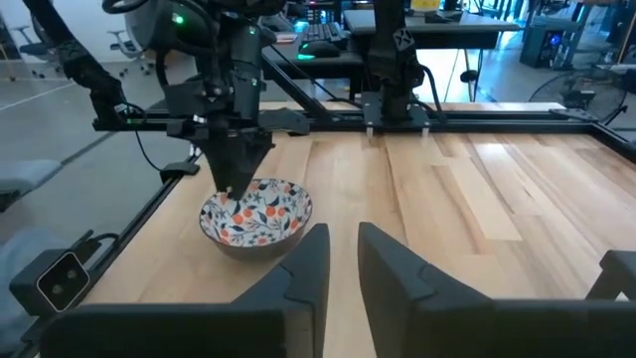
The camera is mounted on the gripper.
> Tell me if the bowl at pixel [252, 225] would slide into a 200 mm opening without touching the sides. Reply YES or NO.
YES
